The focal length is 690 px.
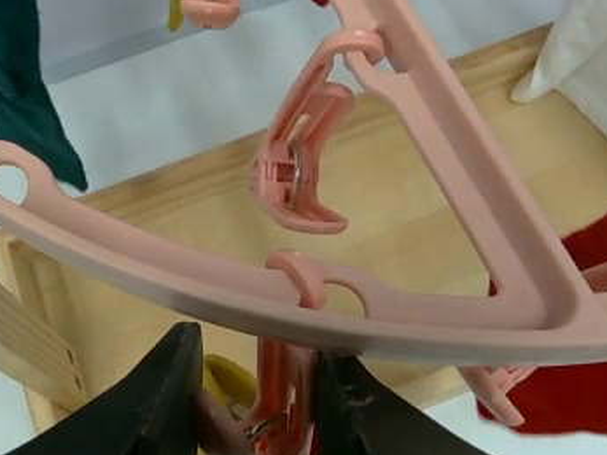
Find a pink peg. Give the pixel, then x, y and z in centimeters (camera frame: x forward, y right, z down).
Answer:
(279, 429), at (13.8, -0.5, 4.1)

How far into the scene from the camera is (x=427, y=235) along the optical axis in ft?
1.813

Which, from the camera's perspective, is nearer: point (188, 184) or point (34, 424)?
point (34, 424)

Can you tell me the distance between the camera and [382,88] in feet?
0.412

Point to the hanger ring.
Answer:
(380,307)

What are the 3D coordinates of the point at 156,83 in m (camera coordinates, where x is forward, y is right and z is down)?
(0.616, -0.134, -0.131)

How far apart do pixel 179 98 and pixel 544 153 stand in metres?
0.316

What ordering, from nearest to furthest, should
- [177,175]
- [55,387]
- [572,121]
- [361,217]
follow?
[55,387] → [177,175] → [361,217] → [572,121]

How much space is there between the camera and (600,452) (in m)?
0.490

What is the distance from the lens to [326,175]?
57.3cm

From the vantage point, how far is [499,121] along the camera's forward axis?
597mm

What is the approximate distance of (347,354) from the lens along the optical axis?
4.75 inches

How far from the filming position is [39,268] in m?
0.531

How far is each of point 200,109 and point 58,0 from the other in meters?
0.151

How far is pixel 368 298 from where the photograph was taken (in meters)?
0.116

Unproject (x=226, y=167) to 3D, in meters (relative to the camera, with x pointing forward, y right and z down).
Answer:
(0.536, -0.061, -0.047)

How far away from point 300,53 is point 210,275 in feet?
1.782

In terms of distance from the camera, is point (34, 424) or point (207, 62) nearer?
point (34, 424)

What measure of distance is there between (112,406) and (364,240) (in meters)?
0.461
